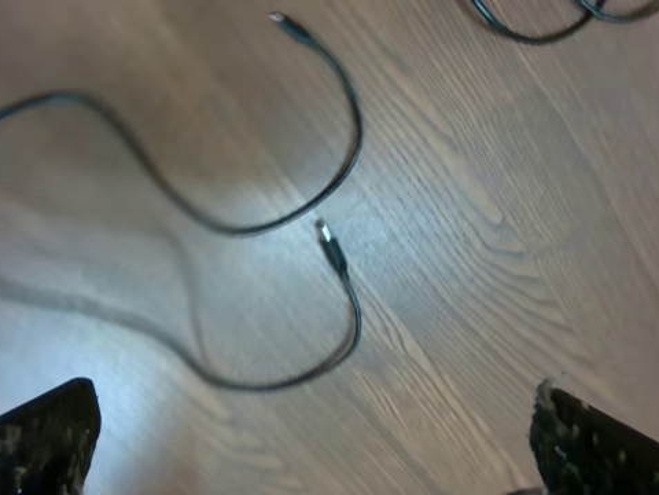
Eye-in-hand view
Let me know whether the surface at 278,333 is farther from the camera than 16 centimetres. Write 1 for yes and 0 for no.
1

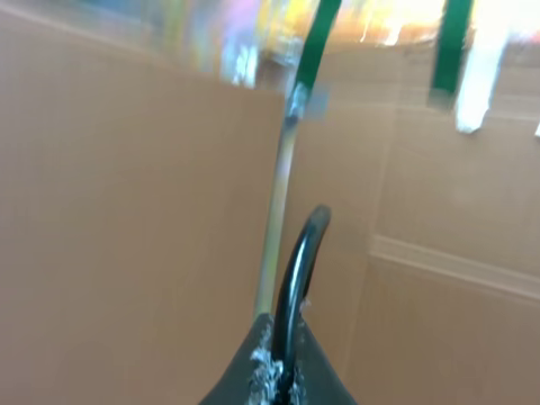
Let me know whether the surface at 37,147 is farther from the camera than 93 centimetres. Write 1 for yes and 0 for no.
0

